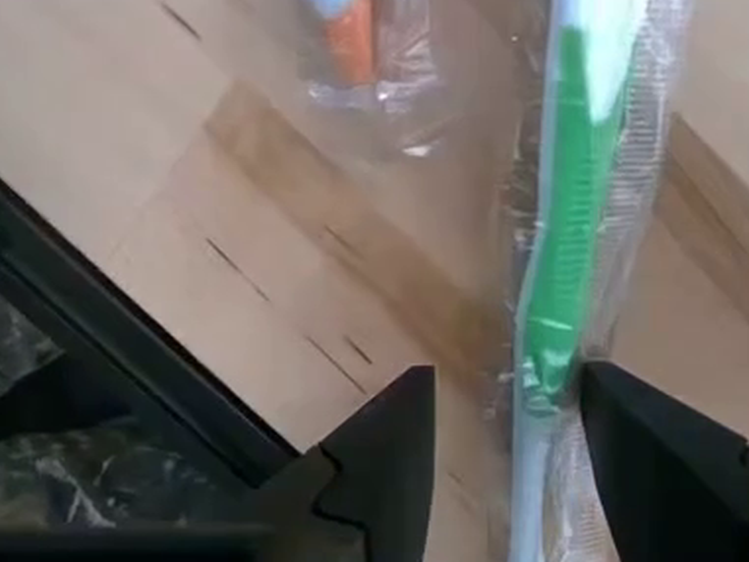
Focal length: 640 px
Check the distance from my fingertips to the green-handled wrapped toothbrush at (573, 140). about 1.7 in
